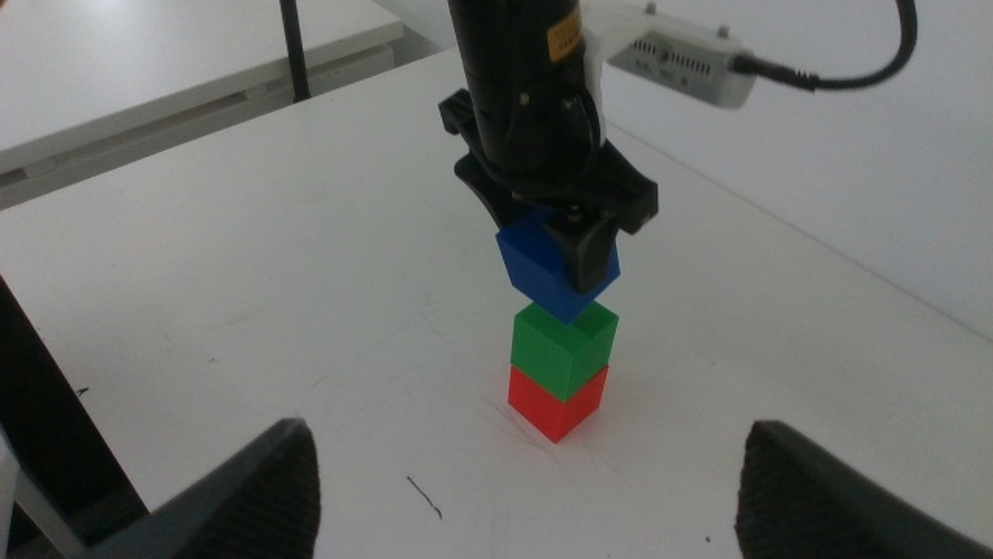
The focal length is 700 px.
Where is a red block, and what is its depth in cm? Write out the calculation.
Location: (553, 416)
Opposite edges: (511, 404), (598, 404)
Apparent size = 598 - 511 = 87 px
True size ≈ 6.5 cm
Depth = focal length * true size / apparent size = 700 * 6.5 / 87 = 52.3 cm
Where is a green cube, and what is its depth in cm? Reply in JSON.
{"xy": [560, 351], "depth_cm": 44.8}
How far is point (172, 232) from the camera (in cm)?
64.7
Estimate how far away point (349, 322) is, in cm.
58.3
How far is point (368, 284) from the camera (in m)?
0.613
